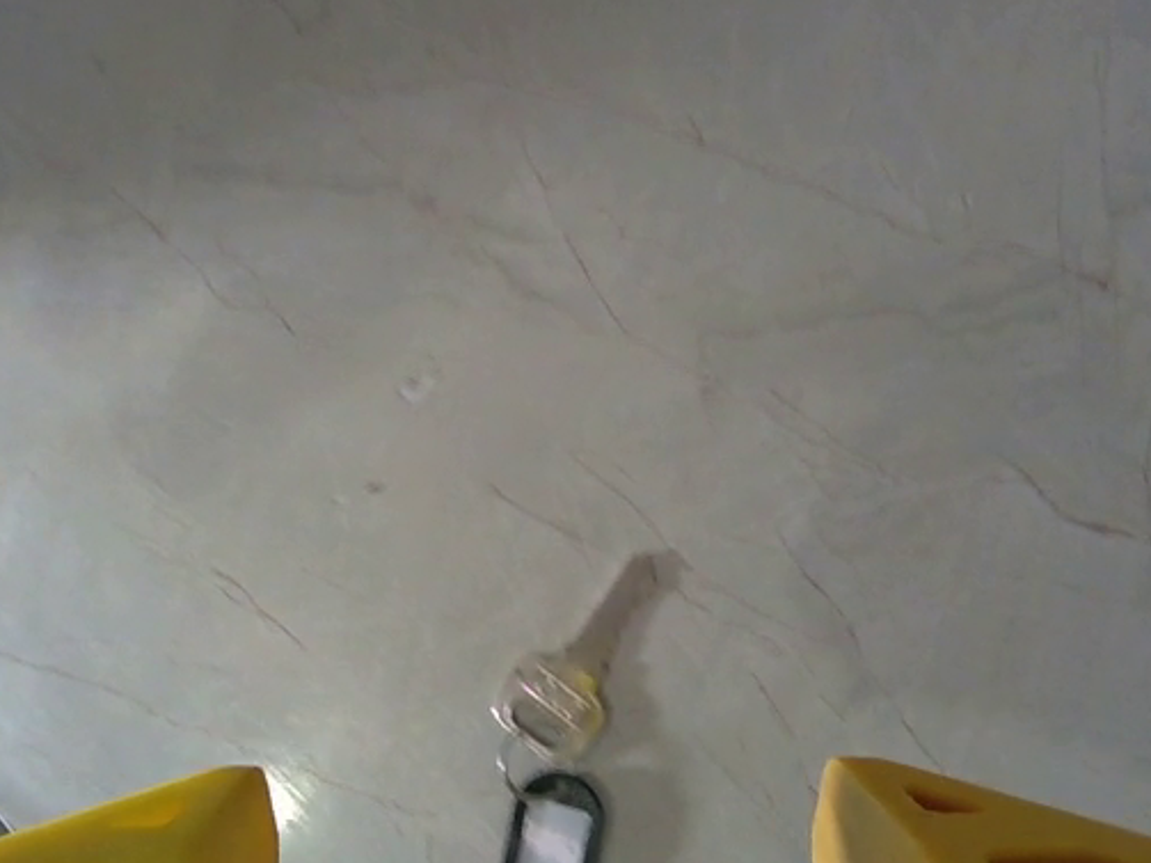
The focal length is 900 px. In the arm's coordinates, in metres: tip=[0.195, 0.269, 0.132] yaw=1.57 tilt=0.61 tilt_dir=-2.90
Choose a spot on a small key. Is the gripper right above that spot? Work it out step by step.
Small key: at (580, 660)
Spot straight below the gripper: (627, 689)
Offset right in the image ≈ -0.011 m
Offset up in the image ≈ 0.007 m
Image right, in the arm's axes = (cos(yaw), sin(yaw)) = (cos(1.57), sin(1.57)) = (0.001, 1.000)
Image up, in the arm's axes = (-sin(yaw), cos(yaw)) = (-1.000, 0.001)
Move = offset right * image right + offset up * image up = -0.011 * (0.001, 1.000) + 0.007 * (-1.000, 0.001) = (-0.007, -0.011) m
New position = tip + move = (0.195, 0.269) + (-0.007, -0.011) = (0.188, 0.258) m
Distance to move = sqrt((-0.007)^2 + (-0.011)^2) = 0.013 m
Lined up (within 0.02 m)? 0.013 < 0.02, so yes
